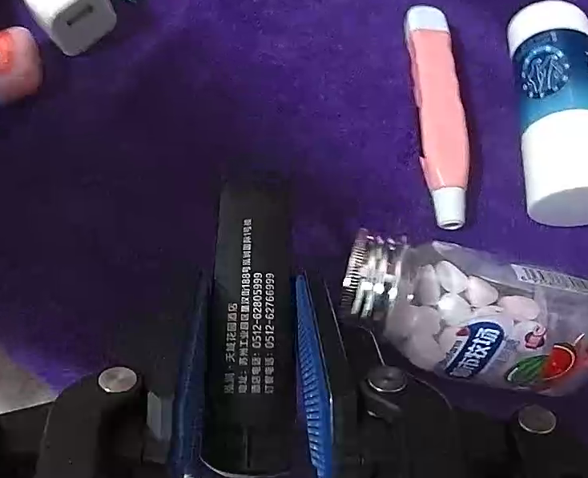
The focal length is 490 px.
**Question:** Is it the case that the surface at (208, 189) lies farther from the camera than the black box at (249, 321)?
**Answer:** Yep.

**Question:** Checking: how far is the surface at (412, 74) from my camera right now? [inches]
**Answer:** ~6.8in.

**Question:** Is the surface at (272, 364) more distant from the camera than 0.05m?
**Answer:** Yep.

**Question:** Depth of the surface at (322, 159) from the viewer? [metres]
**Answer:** ~0.165m.

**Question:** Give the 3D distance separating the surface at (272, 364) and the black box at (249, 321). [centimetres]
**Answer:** ~1.2cm.

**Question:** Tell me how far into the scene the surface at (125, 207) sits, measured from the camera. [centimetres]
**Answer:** ~16.1cm.

